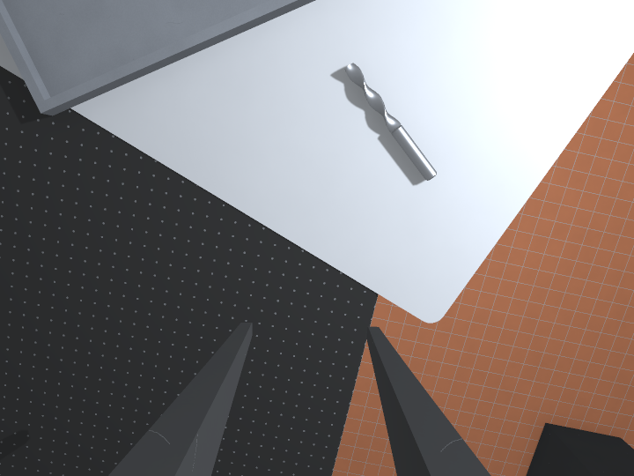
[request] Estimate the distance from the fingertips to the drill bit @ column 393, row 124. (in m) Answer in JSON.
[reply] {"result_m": 0.16}
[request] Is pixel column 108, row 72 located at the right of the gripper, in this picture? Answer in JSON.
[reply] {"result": false}
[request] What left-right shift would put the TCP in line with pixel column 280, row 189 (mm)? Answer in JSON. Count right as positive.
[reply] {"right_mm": -23}
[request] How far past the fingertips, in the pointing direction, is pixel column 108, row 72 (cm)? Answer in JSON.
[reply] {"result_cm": 12}
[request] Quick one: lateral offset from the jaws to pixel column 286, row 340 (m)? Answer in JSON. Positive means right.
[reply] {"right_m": -0.02}
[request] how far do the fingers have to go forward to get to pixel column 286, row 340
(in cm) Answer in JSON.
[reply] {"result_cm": 12}
